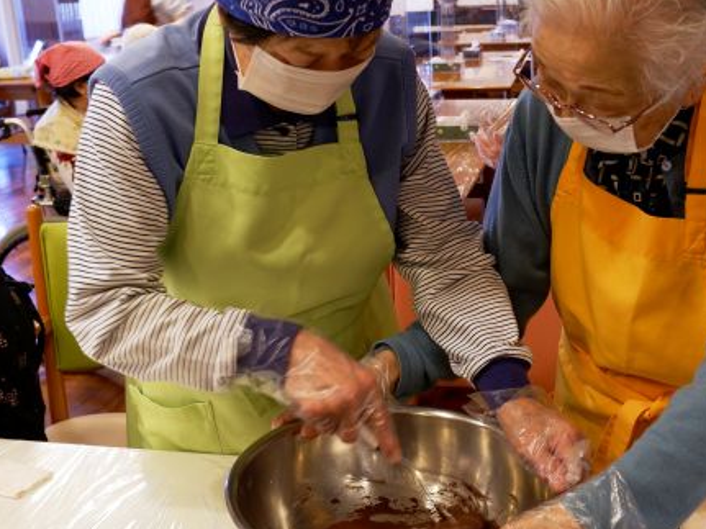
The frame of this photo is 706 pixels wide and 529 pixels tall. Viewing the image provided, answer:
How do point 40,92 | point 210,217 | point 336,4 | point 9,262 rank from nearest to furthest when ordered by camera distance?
1. point 336,4
2. point 210,217
3. point 9,262
4. point 40,92

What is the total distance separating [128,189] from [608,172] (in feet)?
1.96

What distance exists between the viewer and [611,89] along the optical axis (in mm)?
926

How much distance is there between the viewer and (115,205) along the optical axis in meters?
1.02

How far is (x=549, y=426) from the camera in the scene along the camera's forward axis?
3.31ft

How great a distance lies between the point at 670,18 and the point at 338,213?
50cm

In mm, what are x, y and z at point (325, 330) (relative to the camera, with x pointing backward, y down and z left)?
(-1263, 93, 40)

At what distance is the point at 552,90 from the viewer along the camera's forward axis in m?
0.99

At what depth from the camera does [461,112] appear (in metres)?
3.91

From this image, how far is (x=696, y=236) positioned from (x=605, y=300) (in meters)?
0.15

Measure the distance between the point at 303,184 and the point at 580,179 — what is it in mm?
364

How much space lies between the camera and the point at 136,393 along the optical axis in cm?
134

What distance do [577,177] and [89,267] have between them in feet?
2.05

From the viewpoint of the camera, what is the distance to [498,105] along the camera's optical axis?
3721 millimetres

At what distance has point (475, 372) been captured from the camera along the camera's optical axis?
1.15 m

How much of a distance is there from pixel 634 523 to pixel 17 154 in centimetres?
806

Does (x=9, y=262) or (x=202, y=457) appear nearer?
(x=202, y=457)

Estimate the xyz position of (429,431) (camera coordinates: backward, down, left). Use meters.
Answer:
(-1.09, 0.21, -0.10)

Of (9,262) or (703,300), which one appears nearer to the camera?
(703,300)

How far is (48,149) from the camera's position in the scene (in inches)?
138

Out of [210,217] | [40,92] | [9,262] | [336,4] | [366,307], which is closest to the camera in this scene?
[336,4]

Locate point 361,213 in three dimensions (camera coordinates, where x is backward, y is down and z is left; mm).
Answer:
(-1199, -70, -11)

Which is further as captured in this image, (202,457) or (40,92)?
(40,92)
